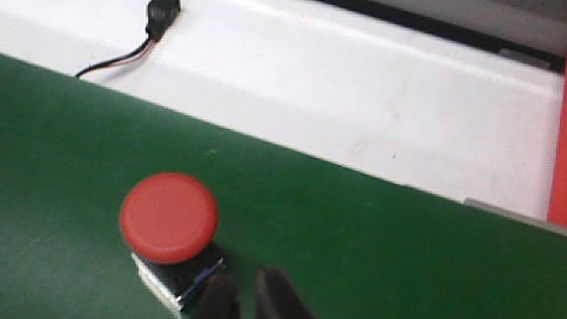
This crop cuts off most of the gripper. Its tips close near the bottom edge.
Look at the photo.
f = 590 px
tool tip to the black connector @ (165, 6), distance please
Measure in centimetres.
36.2 centimetres
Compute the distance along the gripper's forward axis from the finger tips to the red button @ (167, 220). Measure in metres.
0.099 metres
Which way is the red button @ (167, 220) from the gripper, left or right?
Left
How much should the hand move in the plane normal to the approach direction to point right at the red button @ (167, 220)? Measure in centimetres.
Left: 3.0 centimetres / down: 2.8 centimetres
